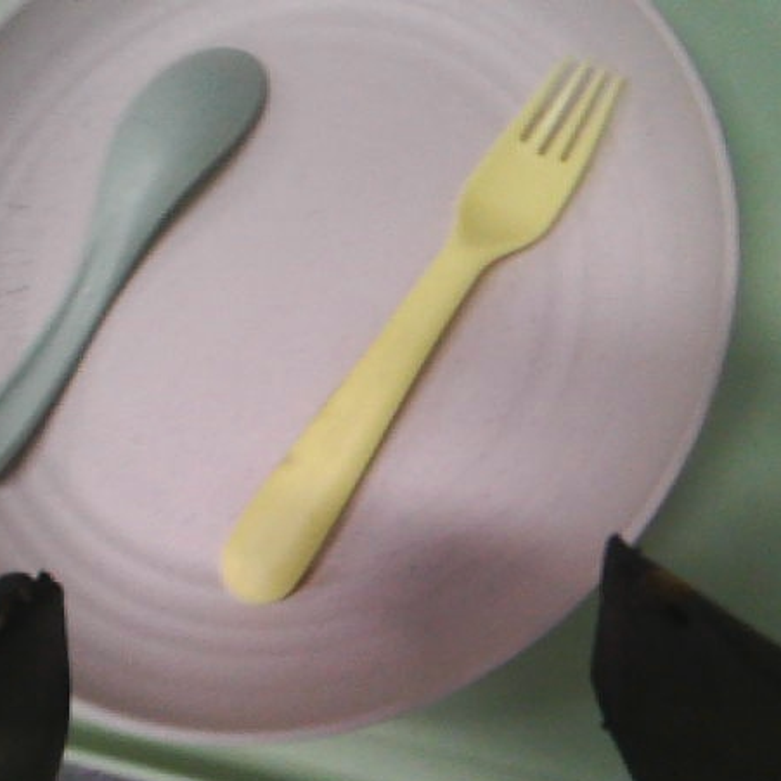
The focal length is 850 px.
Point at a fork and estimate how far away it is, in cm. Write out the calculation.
Location: (426, 331)
Edges: (233, 593), (604, 70)
Size in pixels = √((604 - 233)² + (593 - 70)²) = 641 px
True size ≈ 16.5 cm
Depth = focal length · true size / size in pixels = 850 · 16.5 / 641 = 21.9 cm
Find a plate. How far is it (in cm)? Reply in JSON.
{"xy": [279, 639], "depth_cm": 21.3}
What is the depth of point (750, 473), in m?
0.20
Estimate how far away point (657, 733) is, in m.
0.10
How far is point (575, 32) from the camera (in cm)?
22.4
